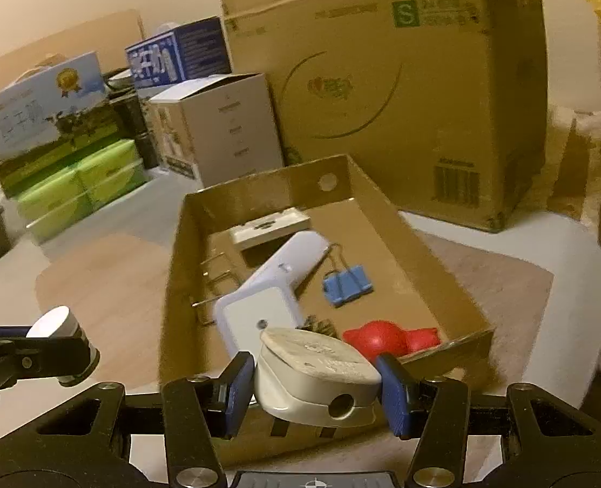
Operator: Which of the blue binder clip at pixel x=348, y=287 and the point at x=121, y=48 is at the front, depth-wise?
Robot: the blue binder clip at pixel x=348, y=287
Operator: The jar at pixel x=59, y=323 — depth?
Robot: 0.17 m
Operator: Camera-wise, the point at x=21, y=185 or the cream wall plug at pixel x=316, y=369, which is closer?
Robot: the cream wall plug at pixel x=316, y=369
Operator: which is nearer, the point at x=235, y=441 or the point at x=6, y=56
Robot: the point at x=235, y=441
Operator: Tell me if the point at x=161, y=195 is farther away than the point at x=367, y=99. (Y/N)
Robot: Y
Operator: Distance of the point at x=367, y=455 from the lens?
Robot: 0.24 m
